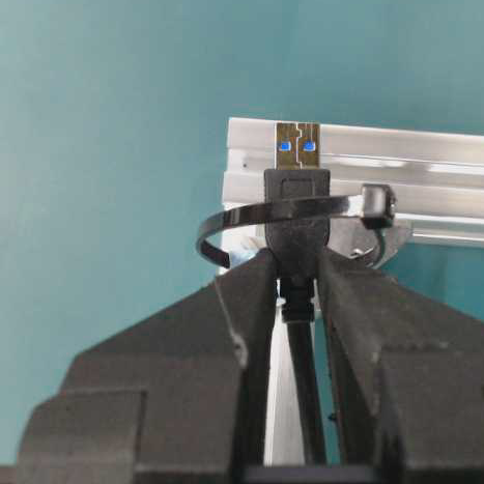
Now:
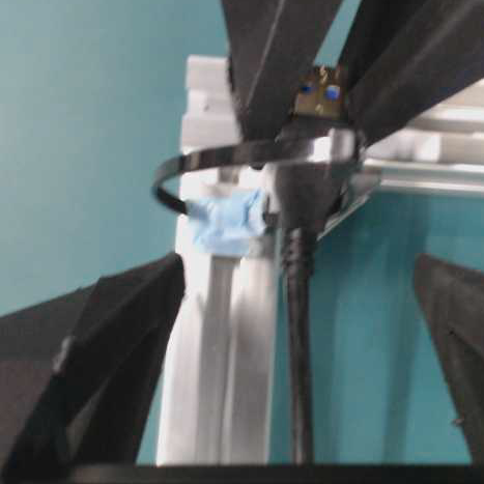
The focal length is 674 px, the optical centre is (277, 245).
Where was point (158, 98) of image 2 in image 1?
[196, 156]
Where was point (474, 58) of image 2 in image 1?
moved
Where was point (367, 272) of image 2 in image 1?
hidden
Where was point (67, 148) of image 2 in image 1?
[110, 203]
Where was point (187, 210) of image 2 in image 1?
[228, 263]
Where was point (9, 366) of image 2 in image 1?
on the gripper
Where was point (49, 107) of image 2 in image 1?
[93, 164]
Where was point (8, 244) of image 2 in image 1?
[53, 294]
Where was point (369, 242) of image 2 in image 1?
hidden
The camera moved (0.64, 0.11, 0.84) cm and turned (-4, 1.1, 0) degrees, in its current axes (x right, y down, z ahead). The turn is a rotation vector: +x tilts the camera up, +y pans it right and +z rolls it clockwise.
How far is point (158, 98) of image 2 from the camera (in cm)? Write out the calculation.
Same point in image 1: (196, 156)
Lens distortion: small
Without the rotation = (196, 156) rotated by (4, -1.1, 0) degrees = (182, 107)
Shift in x = 182 - 158 = 24 px
Pixels from centre = 182 - 277 = -95 px
Depth = (focal length * move right - pixels from centre * move ahead) / shift = (674 * 0.64 - (-95) * 0.84) / 24 = (431.36 - (-79.8)) / 24 = 511.16 / 24 = 21.3 cm
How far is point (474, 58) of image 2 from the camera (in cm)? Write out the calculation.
Same point in image 1: it moved, so can't triangulate
Depth by eye ≈ 10.4 cm
